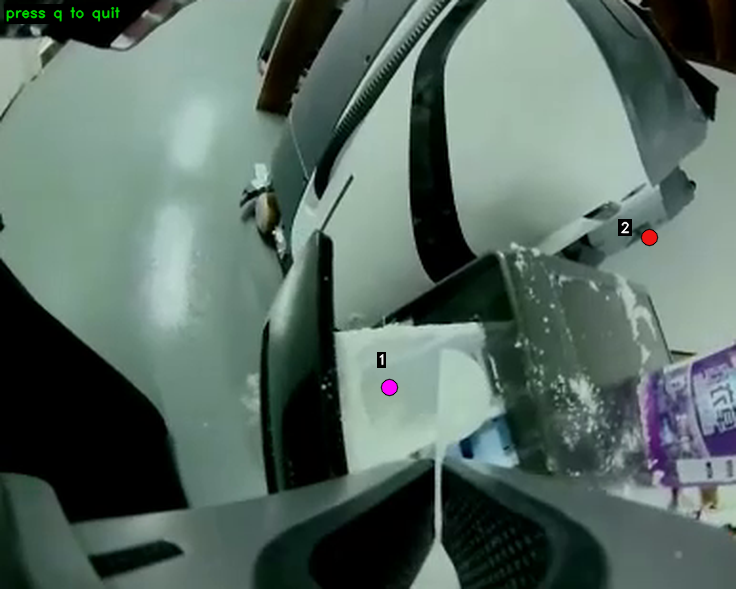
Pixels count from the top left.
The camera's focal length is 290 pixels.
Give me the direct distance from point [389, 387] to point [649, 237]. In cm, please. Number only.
144.9
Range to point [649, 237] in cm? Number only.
87.7
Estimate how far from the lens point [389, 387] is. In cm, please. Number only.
14.3
